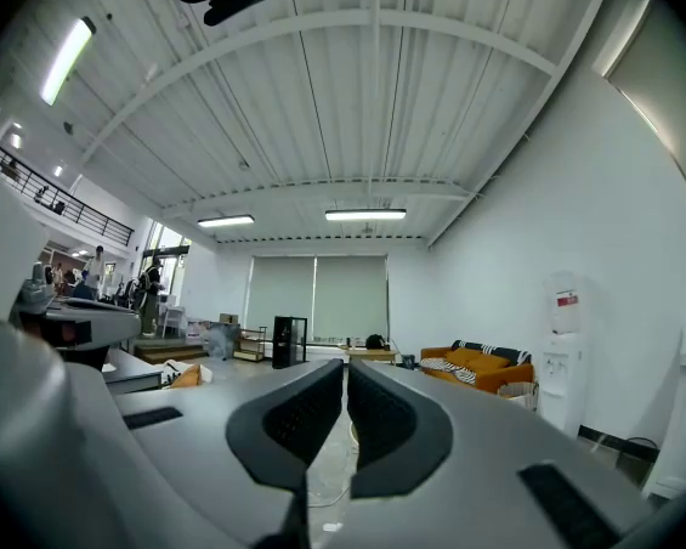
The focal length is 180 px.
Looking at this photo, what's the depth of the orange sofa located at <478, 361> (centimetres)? 180.6 cm.
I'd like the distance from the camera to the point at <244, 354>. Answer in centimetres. 368.9 cm.
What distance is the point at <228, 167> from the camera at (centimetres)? 205.2 cm.
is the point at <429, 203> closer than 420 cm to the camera Yes.
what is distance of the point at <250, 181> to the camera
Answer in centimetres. 239.1 cm.
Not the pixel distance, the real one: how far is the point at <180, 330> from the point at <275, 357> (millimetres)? 2696 mm.
